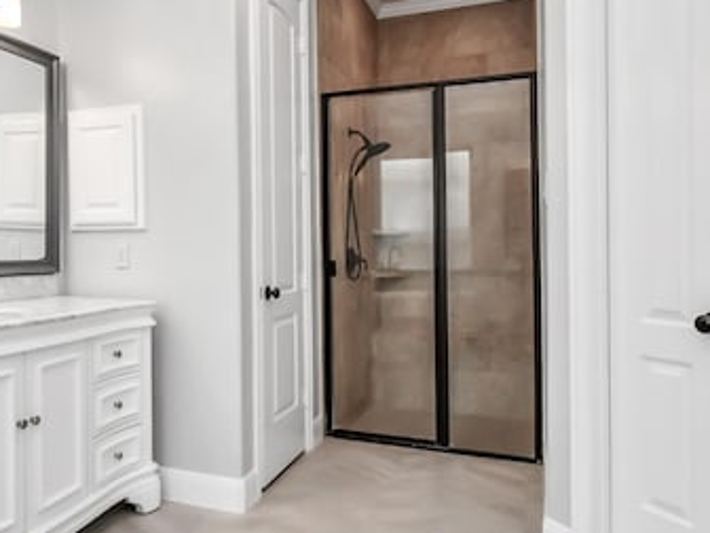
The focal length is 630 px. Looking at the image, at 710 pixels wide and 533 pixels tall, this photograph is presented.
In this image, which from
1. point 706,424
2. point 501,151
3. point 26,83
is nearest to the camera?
point 706,424

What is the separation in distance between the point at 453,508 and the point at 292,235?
1441 mm

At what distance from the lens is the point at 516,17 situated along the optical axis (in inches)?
196

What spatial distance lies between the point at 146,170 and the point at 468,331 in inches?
73.2

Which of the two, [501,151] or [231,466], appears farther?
[501,151]

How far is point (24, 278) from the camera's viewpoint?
8.40 feet

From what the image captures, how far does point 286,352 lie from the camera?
123 inches

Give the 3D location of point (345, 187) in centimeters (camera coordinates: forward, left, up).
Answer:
(367, 7, 46)

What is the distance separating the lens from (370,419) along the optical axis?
3694 millimetres

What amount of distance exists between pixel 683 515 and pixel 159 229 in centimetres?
208

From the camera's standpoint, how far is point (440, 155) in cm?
346

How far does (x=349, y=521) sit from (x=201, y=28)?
6.85ft

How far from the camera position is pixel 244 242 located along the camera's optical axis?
2.62 m

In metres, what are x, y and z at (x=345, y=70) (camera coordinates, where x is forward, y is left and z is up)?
(4.20, 0.08, 1.31)

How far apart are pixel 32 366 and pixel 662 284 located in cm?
195

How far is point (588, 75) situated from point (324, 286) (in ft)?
6.31

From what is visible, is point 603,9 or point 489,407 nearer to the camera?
point 603,9

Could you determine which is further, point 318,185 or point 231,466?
point 318,185

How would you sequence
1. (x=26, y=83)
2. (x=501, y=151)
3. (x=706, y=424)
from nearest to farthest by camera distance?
(x=706, y=424) < (x=26, y=83) < (x=501, y=151)

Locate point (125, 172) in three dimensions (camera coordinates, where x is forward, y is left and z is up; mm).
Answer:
(2645, 1006, 412)

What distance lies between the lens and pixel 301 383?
3324mm

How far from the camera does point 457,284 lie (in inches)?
137

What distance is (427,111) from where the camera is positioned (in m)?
3.47
